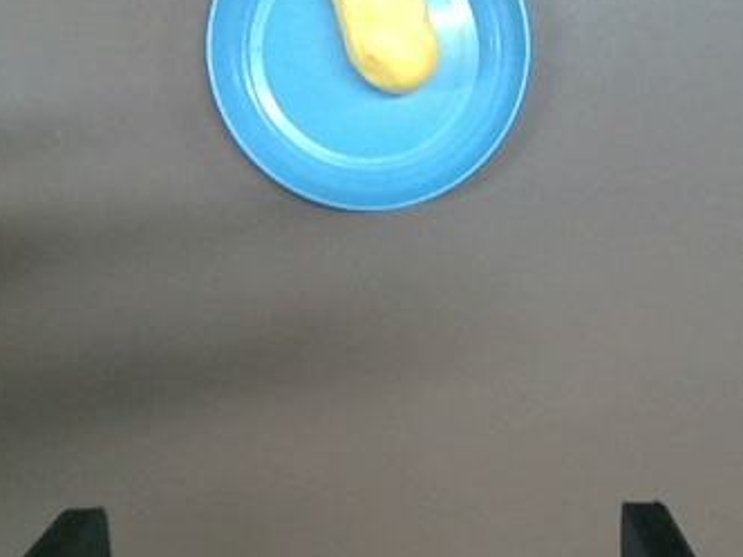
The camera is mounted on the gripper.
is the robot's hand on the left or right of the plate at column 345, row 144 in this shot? right
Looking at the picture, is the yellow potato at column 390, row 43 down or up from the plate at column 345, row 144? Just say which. up
